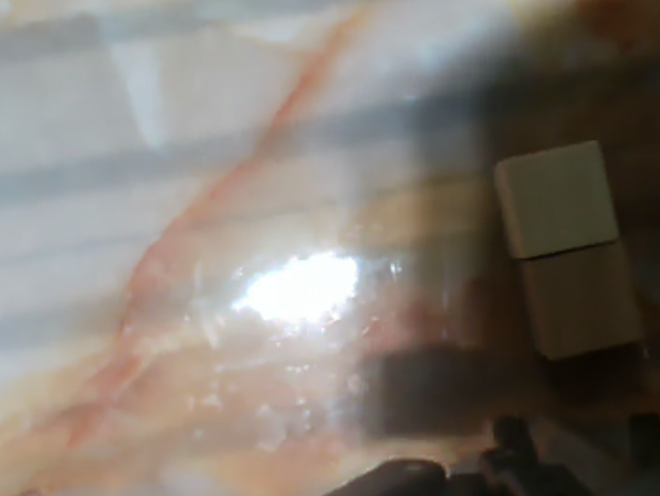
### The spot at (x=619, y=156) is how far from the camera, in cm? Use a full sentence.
Measured from the camera, the spot at (x=619, y=156) is 27.0 centimeters away.

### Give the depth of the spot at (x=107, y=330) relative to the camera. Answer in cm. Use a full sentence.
The depth of the spot at (x=107, y=330) is 28.3 centimeters.

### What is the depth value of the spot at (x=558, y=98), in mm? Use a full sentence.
The range from the camera to the spot at (x=558, y=98) is 272 millimeters.

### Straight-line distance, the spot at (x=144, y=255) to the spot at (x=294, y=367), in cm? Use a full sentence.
Taking depth into account, the spot at (x=144, y=255) and the spot at (x=294, y=367) are 6.0 centimeters apart.

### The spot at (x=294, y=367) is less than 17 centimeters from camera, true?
no

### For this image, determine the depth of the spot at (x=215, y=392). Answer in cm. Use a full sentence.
The spot at (x=215, y=392) sits 28.0 centimeters from the camera.

